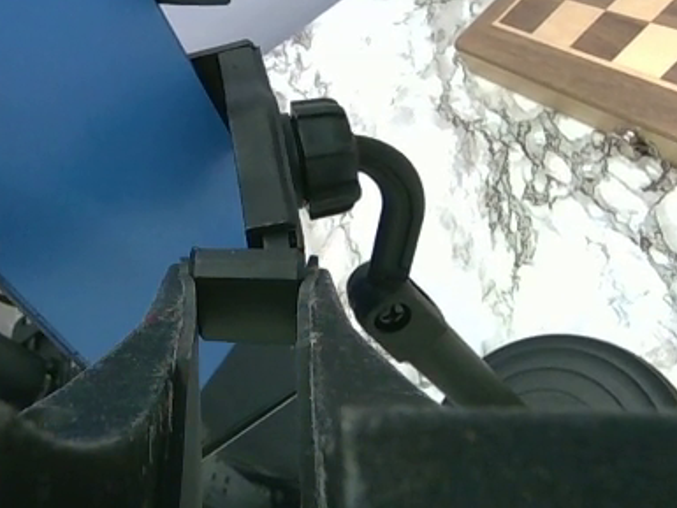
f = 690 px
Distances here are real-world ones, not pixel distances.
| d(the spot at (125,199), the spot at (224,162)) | 2.9 centimetres |
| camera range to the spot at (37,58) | 13.8 centimetres |
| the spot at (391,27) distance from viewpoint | 54.4 centimetres |
